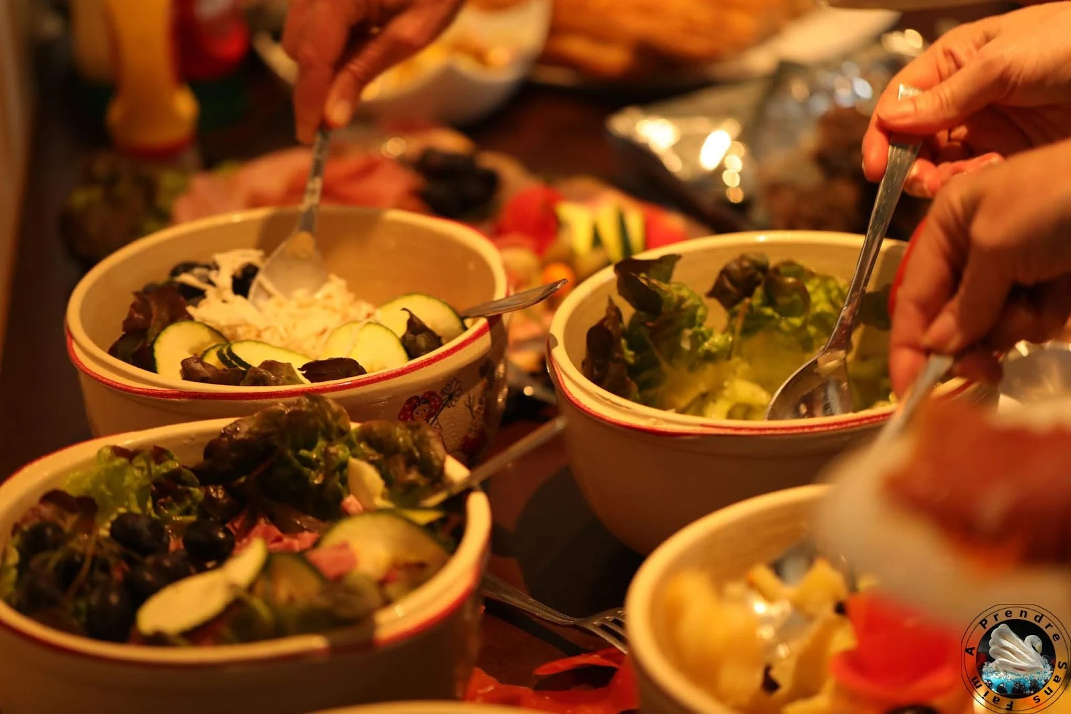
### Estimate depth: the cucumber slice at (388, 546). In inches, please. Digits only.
18.1

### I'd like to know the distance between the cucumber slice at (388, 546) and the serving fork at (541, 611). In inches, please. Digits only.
3.6

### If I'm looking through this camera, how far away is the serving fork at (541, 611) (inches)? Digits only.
21.0

